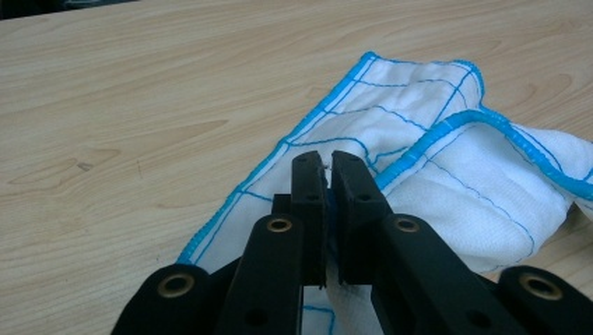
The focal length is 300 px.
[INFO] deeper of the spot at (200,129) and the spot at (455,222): spot at (200,129)
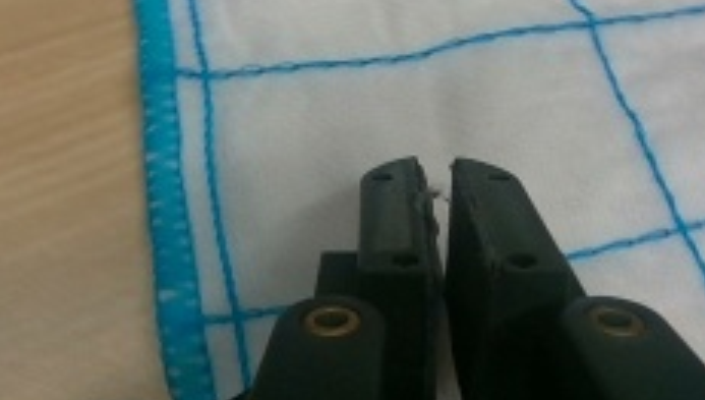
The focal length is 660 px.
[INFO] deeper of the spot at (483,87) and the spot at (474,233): spot at (483,87)
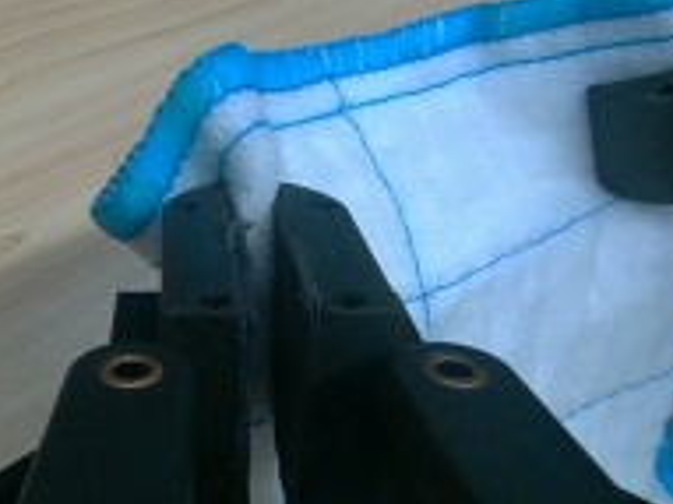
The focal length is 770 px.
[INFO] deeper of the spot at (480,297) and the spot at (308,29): spot at (308,29)
